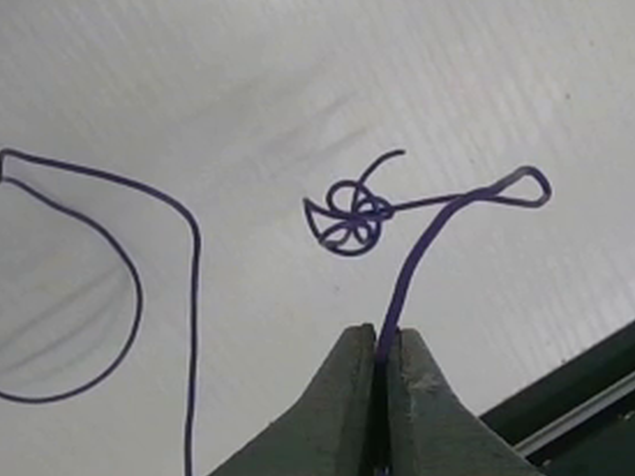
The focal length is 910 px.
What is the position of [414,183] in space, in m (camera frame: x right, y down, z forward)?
(0.035, -0.019, 0.322)

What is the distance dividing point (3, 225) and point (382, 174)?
0.126 m

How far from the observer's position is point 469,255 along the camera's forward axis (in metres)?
0.336

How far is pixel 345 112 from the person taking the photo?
30.8 centimetres

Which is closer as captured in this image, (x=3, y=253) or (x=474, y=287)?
(x=3, y=253)

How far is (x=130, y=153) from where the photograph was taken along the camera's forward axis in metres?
0.299

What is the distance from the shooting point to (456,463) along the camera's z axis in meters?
0.088

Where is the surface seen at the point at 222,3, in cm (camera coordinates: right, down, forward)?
(-2.9, -7.4, 28.8)

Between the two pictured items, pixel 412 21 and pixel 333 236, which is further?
pixel 333 236

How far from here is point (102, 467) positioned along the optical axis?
33.7 cm

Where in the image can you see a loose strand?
(139, 299)

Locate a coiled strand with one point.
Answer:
(444, 218)

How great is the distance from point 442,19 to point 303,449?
23.5 centimetres

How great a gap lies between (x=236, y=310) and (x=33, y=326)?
6.8 centimetres

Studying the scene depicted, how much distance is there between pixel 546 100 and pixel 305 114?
0.087 m

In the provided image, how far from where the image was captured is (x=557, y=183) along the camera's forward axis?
13.11 inches

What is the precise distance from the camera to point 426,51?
0.306 m

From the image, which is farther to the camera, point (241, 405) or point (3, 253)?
point (241, 405)

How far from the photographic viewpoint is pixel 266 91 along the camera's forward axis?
0.986 feet
